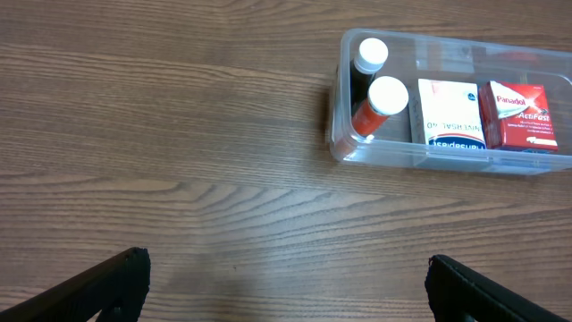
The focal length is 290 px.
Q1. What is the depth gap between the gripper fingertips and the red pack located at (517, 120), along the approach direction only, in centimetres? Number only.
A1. 26

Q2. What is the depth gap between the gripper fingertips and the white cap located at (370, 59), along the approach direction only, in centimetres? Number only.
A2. 23

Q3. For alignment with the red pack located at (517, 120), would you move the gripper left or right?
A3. right

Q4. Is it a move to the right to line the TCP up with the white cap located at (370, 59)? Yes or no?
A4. Yes.

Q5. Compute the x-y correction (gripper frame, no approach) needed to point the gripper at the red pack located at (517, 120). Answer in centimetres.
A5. right 27, then down 3

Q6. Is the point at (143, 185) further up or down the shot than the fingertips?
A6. Up.

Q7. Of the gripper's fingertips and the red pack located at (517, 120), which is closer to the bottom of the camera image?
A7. The gripper's fingertips.

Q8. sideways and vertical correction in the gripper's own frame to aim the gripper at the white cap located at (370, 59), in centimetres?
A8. right 8, then up 4

